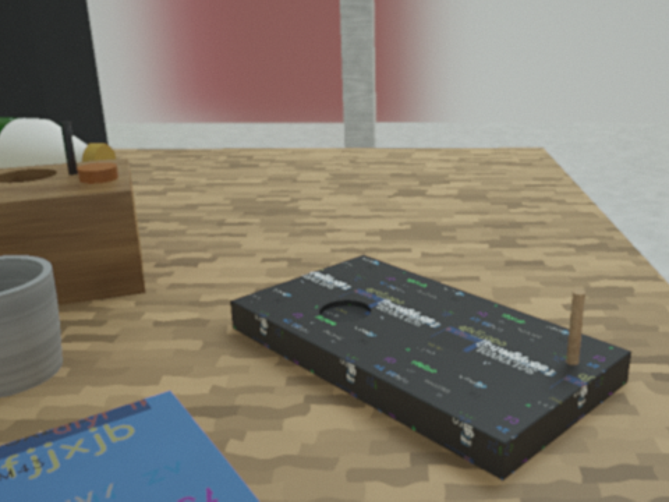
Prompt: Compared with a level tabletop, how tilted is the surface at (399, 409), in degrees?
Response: 90

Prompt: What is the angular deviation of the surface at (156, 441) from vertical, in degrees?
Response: 90

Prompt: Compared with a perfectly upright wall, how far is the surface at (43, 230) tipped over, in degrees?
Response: 0

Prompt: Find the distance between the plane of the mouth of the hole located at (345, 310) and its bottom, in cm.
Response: 0.4

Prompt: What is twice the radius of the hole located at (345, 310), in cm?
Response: 2.8

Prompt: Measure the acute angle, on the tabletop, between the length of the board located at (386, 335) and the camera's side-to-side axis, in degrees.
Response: 49

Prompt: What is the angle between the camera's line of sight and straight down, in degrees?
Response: 70

